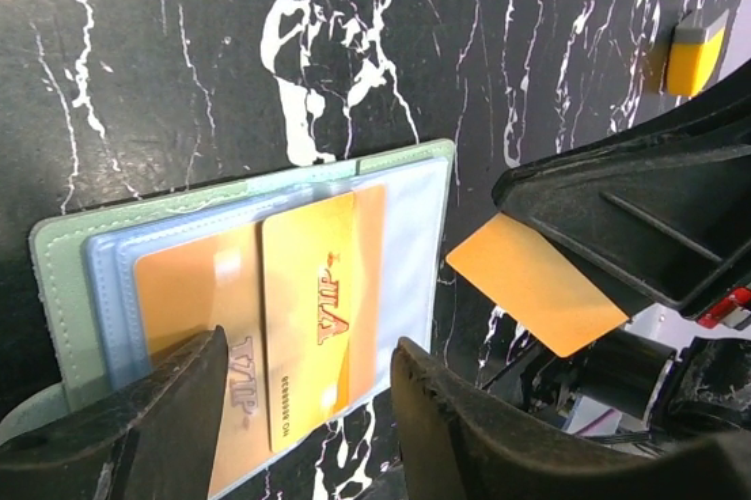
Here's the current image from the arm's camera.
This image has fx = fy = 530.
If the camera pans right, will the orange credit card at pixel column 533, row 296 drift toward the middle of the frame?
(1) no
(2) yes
(2)
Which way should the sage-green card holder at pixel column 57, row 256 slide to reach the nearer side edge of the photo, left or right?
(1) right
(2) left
(2)
